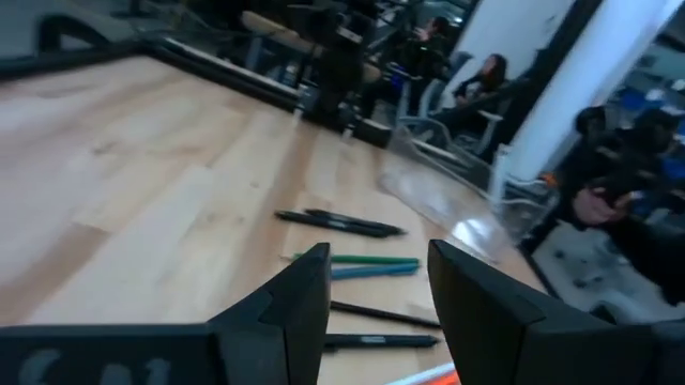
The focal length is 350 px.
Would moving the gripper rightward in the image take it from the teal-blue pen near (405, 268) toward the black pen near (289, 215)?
no
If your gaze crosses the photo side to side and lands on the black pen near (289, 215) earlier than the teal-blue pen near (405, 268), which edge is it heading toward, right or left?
right
